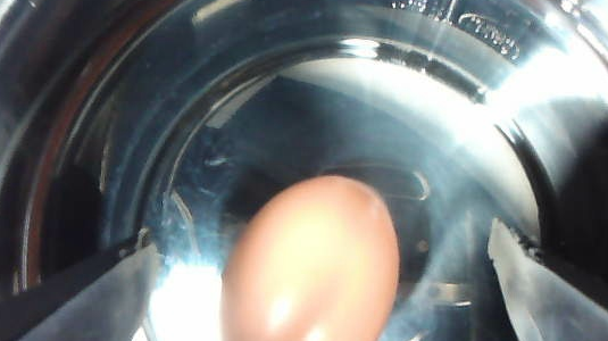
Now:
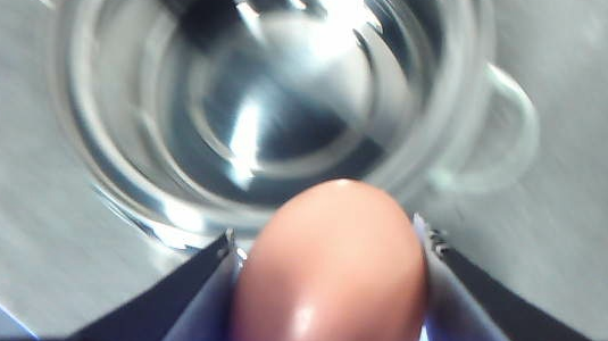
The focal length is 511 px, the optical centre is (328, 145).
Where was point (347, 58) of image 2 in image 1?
[495, 166]
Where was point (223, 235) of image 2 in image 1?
on the gripper
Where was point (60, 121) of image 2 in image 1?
out of view
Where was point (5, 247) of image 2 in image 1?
out of view
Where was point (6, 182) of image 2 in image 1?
out of view
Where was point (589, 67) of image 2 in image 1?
out of view
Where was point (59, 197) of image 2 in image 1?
out of view
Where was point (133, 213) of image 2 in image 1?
out of view
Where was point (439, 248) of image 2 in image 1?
on the gripper
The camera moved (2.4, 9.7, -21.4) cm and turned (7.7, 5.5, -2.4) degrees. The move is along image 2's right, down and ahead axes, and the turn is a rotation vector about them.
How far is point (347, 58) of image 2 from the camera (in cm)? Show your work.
Same point in image 1: (495, 166)
Lens distortion: small
Corrected for the turn = (495, 166) rotated by (-7.7, -5.5, 2.4) degrees = (442, 240)
Disparity in y = 240 - 58 = 182 px
Pixels from centre = 240 - 145 = 95 px
Depth = (focal length * move down - pixels from centre * move ahead) / disparity = (511 * 9.7 - 95 * (-21.4)) / 182 = (4956.7 - (-2033)) / 182 = 6989.7 / 182 = 38.4 cm
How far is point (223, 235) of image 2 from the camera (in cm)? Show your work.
Same point in image 1: it moves with the camera, so can't triangulate
Estimated depth: about 13.3 cm
